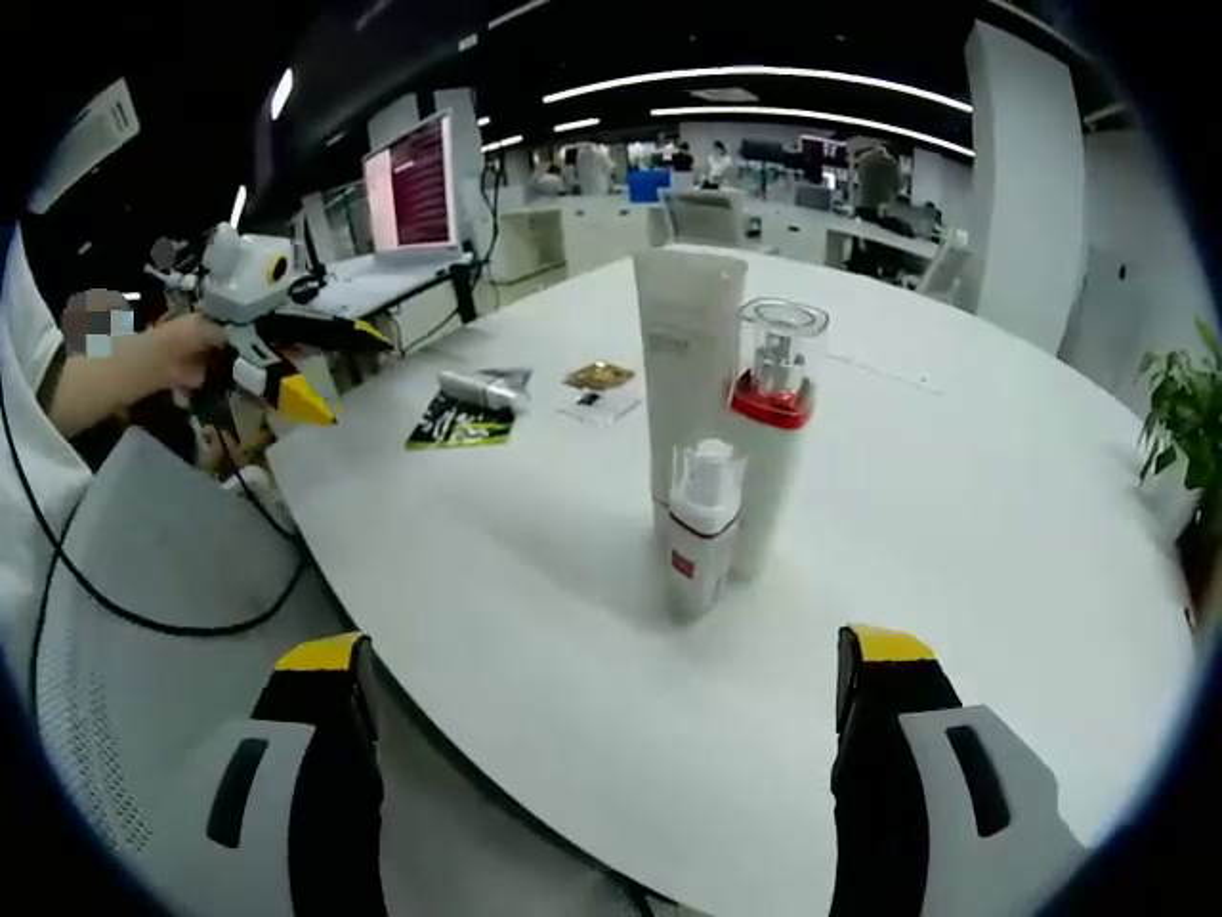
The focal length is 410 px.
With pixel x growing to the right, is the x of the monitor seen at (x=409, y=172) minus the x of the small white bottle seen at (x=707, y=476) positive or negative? Negative.
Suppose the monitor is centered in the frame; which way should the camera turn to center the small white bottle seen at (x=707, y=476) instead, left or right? Right.
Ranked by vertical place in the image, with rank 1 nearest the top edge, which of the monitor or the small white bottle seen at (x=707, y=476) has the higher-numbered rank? The small white bottle.
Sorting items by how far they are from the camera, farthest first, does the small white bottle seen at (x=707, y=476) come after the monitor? Yes.
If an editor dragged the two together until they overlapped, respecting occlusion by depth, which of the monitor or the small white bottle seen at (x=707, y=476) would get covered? The monitor.
